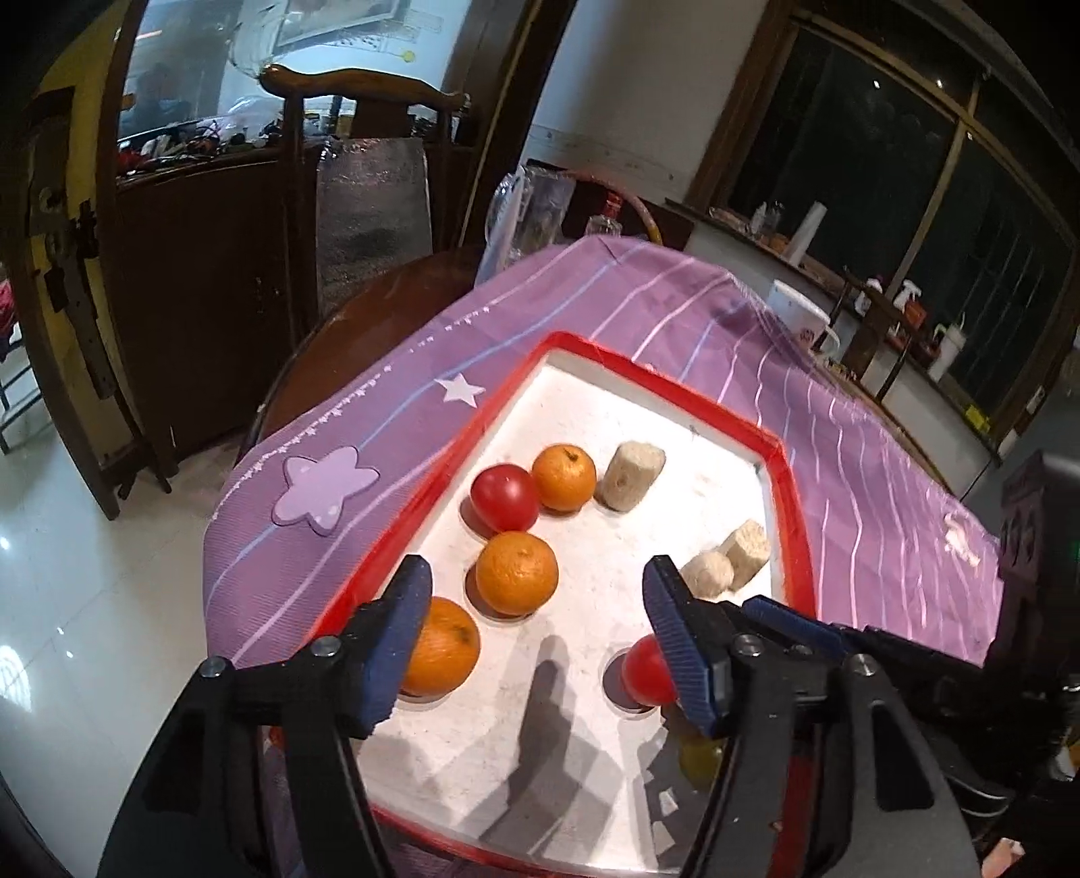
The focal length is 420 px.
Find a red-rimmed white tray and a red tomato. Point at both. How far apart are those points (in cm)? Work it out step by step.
Red-rimmed white tray: at (523, 769), depth ≈ 12.1 cm
Red tomato: at (504, 495), depth ≈ 18.3 cm
Difference across the image ≈ 9.9 cm
Depth difference = 18.3 - 12.1 = 6.2 cm
Straight-line distance = √(difference across the image² + depth difference²) = √(9.9² + 6.2²) = 11.7 cm
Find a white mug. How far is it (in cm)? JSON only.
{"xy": [796, 312], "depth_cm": 46.6}
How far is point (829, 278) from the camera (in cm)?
127.1
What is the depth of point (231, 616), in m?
0.15
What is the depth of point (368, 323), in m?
0.35
